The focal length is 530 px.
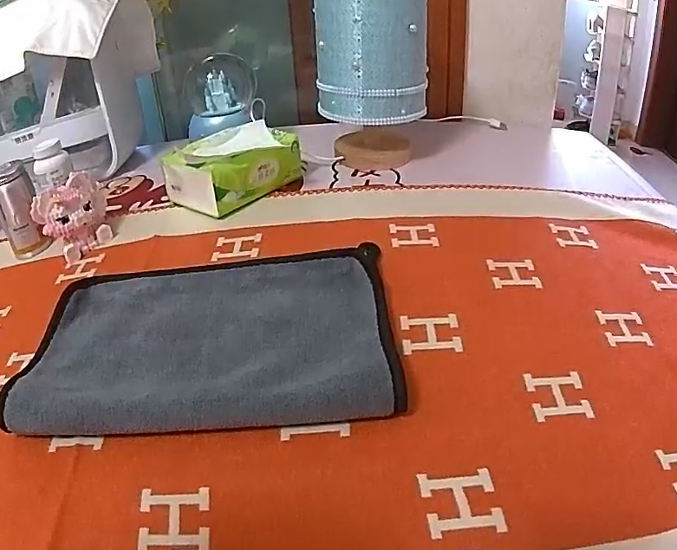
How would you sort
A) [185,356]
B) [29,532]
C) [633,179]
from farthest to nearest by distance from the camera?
[633,179] → [185,356] → [29,532]

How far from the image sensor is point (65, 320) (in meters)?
0.429

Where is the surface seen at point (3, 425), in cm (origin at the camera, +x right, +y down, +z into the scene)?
(-24.7, 9.5, 32.3)

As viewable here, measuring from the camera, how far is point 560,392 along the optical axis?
0.355m

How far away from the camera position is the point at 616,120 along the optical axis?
9.584ft

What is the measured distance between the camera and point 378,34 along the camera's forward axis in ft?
1.848

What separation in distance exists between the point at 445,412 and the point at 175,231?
1.191 feet

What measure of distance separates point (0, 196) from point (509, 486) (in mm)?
581

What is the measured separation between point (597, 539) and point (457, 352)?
0.568 feet

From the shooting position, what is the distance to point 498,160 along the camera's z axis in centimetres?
69.5

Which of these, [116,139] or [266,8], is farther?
[266,8]

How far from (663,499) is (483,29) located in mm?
714

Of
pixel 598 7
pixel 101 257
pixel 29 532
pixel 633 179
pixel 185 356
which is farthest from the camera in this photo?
pixel 598 7

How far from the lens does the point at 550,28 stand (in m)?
0.746

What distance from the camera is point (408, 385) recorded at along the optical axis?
0.365 m

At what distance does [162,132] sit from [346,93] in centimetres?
39.5

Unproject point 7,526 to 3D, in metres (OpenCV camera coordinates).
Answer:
(-0.225, 0.153, 0.275)

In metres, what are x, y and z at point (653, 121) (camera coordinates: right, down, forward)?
(1.950, -1.113, 2.876)

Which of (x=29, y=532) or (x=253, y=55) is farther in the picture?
(x=253, y=55)

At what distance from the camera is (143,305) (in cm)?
44.1

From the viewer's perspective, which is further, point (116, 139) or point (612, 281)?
point (116, 139)

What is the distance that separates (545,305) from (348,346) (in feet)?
0.607

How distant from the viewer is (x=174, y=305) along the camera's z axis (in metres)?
0.439
